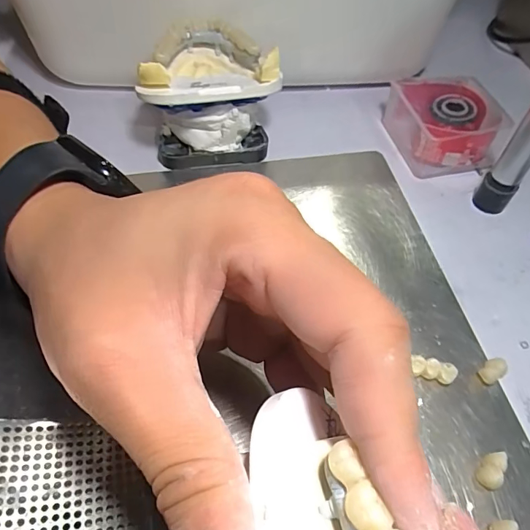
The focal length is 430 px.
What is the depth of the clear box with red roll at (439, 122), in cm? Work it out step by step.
Edge pixels: (383, 124), (512, 125)
Physical size ≈ 8.2 cm
Size in the image = √((512 - 383)² + (125 - 124)²) = 129 px
Depth = focal length × physical size / size in the image = 430 × 8.2 / 129 = 27.3 cm
